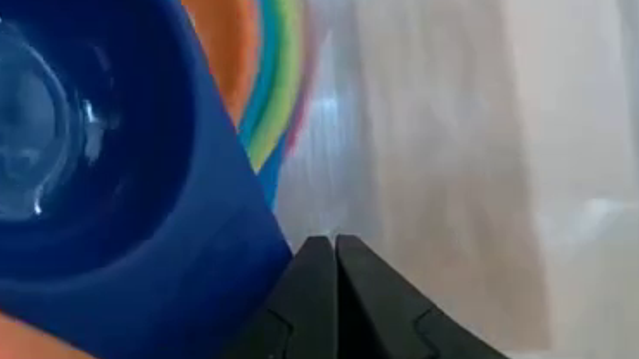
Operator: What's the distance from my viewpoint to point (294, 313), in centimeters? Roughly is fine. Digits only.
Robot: 7
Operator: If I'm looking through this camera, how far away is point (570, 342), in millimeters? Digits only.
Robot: 183
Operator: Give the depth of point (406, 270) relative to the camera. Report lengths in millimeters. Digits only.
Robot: 177
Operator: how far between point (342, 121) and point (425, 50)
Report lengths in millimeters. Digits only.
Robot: 35
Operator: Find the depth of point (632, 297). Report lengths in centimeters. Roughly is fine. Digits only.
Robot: 19
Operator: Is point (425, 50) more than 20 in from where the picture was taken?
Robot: no
